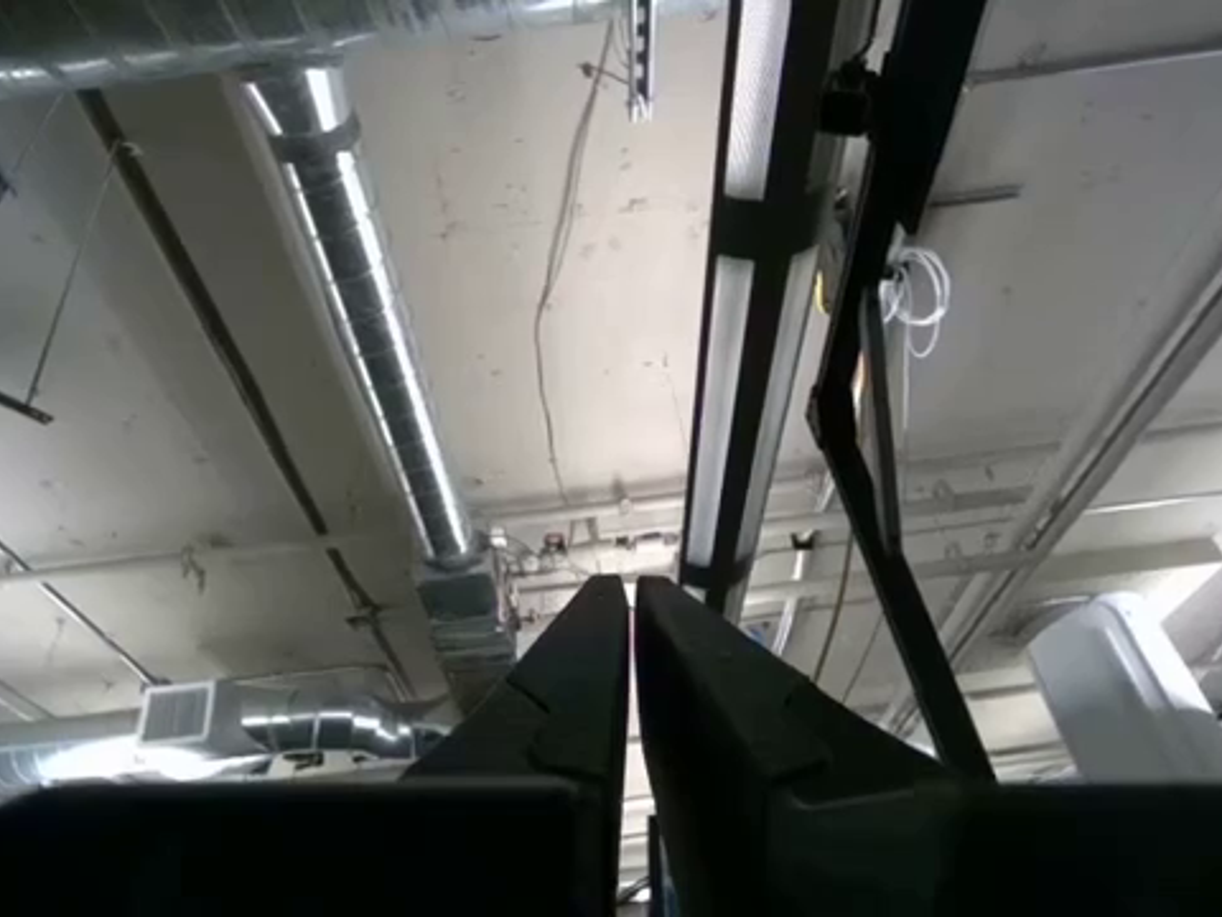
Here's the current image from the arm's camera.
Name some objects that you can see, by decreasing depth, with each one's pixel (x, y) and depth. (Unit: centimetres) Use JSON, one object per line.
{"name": "white air vent", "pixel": [202, 717], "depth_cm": 308.0}
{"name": "silver metal duct", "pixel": [304, 110], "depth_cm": 140.2}
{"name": "black metal frame", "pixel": [915, 98], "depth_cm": 81.5}

